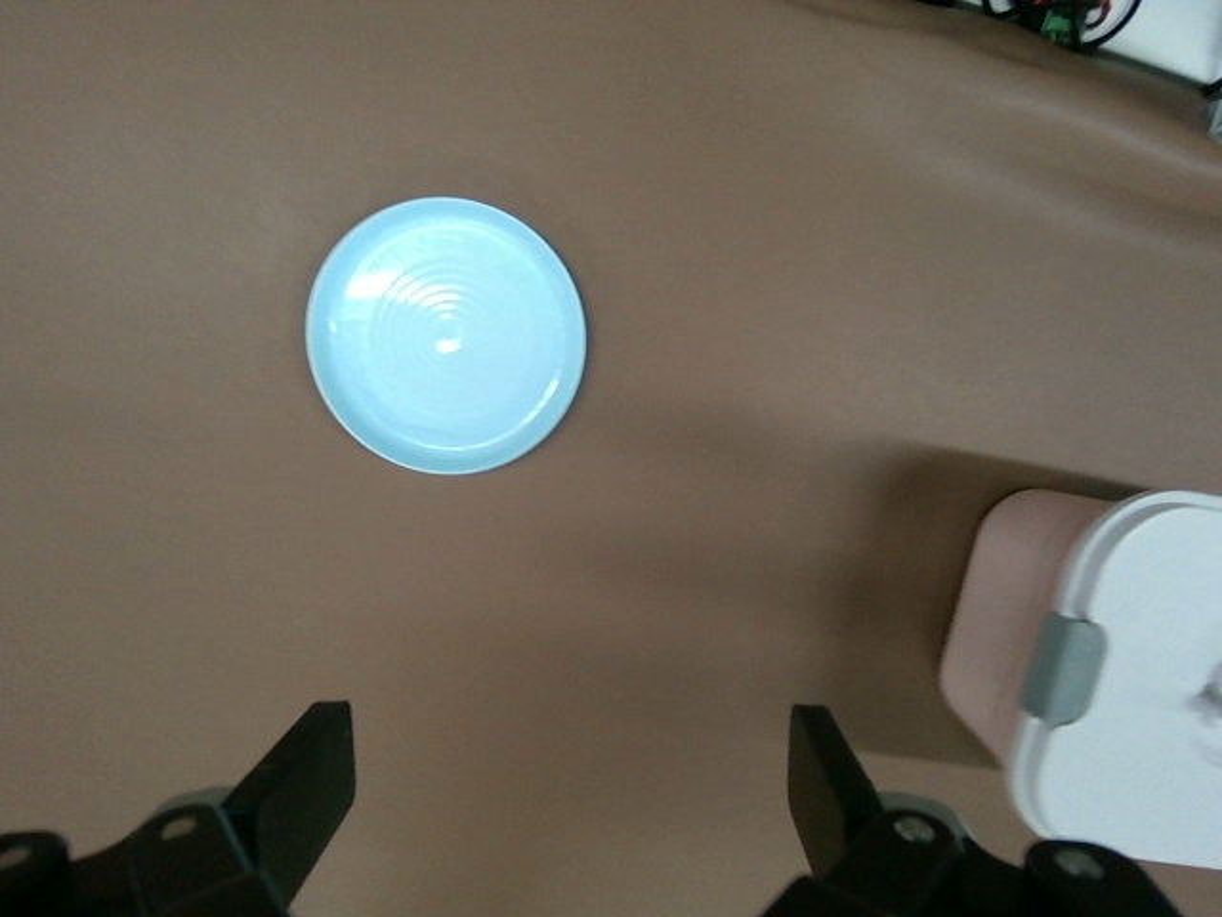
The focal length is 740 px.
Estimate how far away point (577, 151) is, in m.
0.509
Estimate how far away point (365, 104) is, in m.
0.489
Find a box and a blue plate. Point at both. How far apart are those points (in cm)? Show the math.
Box: at (1127, 669), depth ≈ 44.4 cm
Blue plate: at (447, 335), depth ≈ 51.3 cm
Offset in the image plane ≈ 47.7 cm
Depth offset = 51.3 − 44.4 = 6.9 cm
Distance = √(offset in the image plane² + depth offset²) = √(47.7² + 6.9²) = 48.2 cm
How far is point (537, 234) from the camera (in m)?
0.514
